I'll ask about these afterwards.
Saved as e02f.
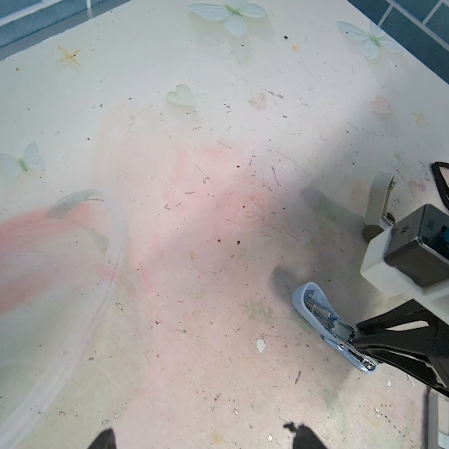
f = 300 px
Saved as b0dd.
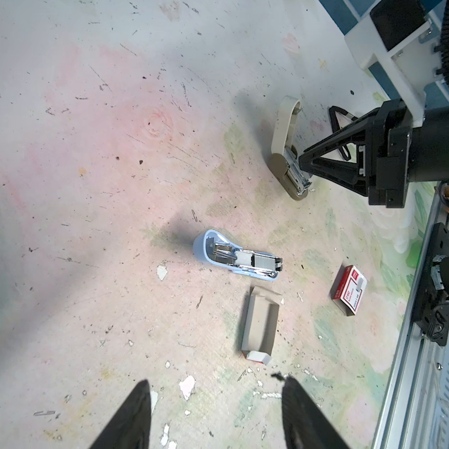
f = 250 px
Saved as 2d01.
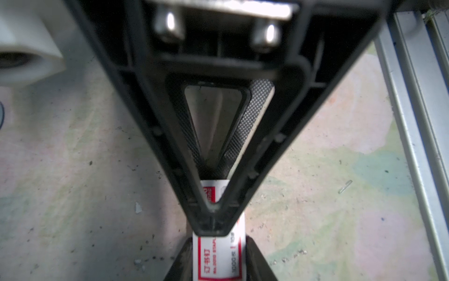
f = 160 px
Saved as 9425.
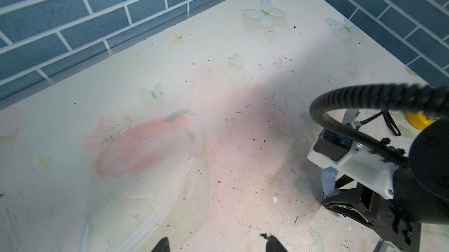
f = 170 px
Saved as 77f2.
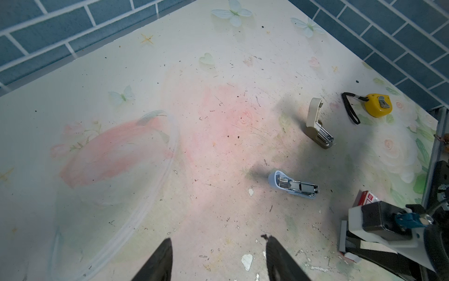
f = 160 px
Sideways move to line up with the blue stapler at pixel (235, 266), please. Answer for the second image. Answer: Right: 2.2 centimetres
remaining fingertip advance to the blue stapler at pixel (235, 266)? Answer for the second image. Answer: 14.8 centimetres
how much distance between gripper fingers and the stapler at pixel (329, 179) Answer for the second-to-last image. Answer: 21.8 centimetres
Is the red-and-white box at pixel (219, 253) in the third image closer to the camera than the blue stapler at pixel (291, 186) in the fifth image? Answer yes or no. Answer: Yes
